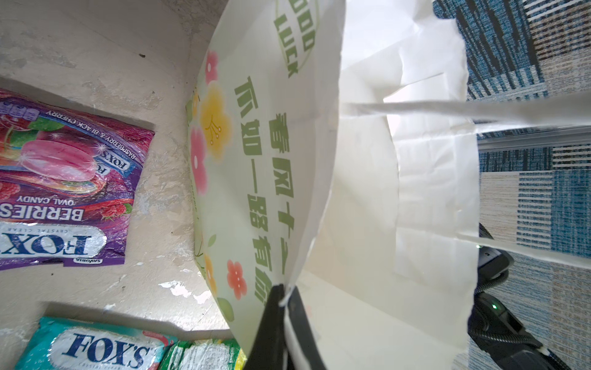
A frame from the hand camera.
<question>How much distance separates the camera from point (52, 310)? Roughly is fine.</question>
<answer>approx. 216 mm</answer>
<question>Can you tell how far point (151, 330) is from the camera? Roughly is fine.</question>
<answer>approx. 263 mm</answer>
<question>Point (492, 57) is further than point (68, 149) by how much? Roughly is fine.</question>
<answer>approx. 221 mm</answer>
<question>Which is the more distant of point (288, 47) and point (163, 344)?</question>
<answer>point (163, 344)</answer>
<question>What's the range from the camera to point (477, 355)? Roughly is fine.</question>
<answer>approx. 599 mm</answer>
